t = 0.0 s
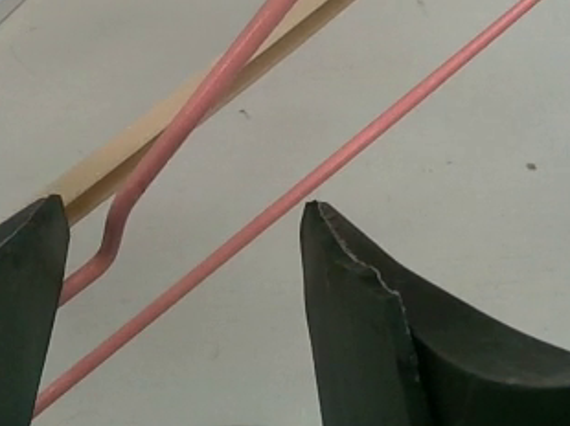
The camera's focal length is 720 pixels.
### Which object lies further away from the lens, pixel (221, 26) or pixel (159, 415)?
Pixel (221, 26)

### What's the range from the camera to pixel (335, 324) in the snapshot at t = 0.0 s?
Approx. 4.6 inches

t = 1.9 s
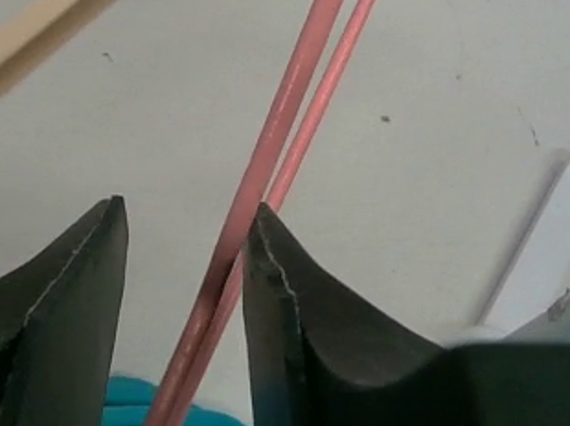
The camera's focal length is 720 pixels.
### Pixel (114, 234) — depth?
Approx. 5.1 inches

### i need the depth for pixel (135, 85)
Approx. 19.7 inches

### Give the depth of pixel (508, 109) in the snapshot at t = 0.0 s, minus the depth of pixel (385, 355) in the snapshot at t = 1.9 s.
18.2 inches

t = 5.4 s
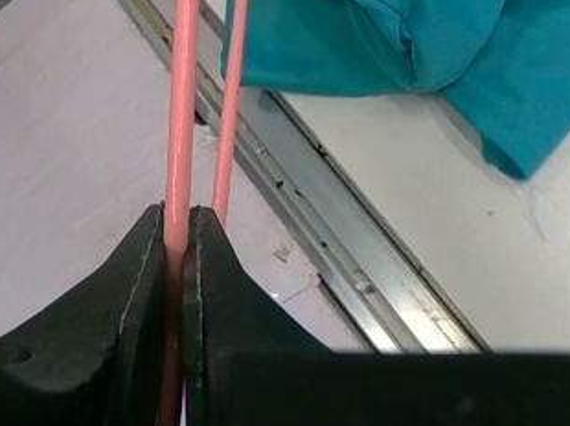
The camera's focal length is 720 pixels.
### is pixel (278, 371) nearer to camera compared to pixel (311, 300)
Yes

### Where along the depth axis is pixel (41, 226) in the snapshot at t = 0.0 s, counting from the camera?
Approx. 5.0 inches

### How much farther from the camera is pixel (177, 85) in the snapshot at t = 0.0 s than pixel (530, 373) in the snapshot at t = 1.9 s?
20.2 inches

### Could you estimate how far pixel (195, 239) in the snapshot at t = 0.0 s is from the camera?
Approx. 19.5 inches

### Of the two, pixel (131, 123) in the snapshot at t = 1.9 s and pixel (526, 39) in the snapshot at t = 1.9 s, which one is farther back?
Pixel (526, 39) in the snapshot at t = 1.9 s

